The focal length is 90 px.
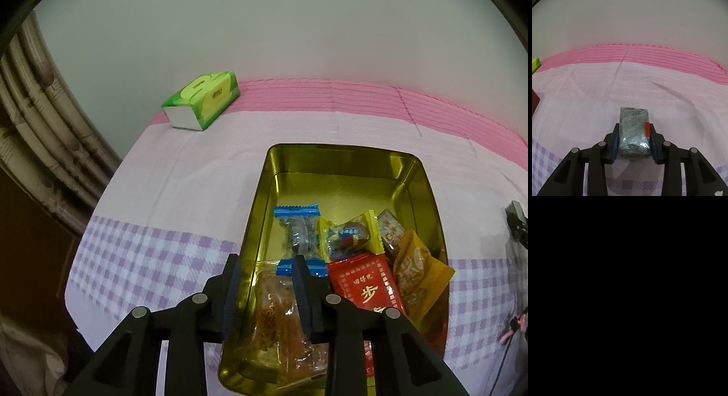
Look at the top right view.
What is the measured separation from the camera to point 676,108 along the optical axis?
0.143m

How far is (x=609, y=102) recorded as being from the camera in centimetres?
15.2

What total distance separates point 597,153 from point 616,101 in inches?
3.84

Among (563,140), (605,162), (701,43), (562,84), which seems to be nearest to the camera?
(605,162)

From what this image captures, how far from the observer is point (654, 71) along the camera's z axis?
20.7 centimetres

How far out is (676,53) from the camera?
0.916 feet

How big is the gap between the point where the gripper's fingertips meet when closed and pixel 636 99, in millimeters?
51

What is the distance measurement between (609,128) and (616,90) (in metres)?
0.072

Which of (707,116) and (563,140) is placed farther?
(707,116)

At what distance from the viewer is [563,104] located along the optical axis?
150 mm

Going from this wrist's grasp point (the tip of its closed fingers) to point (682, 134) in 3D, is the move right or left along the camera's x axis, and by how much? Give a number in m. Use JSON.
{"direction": "right", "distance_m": 0.071}

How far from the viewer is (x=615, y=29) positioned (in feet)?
0.916

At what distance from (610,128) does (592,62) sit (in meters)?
0.209

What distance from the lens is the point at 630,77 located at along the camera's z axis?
7.58 inches

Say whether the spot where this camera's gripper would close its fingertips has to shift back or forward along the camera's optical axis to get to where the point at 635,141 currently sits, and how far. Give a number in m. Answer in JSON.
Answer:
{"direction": "back", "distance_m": 0.039}

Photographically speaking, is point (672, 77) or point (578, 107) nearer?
point (578, 107)

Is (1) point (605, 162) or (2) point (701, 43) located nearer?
(1) point (605, 162)

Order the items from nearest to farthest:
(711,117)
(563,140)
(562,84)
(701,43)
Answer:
(563,140)
(711,117)
(562,84)
(701,43)

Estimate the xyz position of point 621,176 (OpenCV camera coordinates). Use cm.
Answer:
(-1.2, 9.3, 8.2)

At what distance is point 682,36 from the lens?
0.257m

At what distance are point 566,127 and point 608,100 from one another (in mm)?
87

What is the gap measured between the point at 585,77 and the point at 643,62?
0.492 feet

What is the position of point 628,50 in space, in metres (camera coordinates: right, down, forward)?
(-0.005, -0.161, 0.284)

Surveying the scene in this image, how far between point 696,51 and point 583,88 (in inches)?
16.81

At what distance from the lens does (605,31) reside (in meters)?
0.286

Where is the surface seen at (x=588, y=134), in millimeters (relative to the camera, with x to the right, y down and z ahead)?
(-60, 52, 117)

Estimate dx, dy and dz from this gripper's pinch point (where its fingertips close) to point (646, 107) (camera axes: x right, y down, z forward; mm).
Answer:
(19, -28, 19)
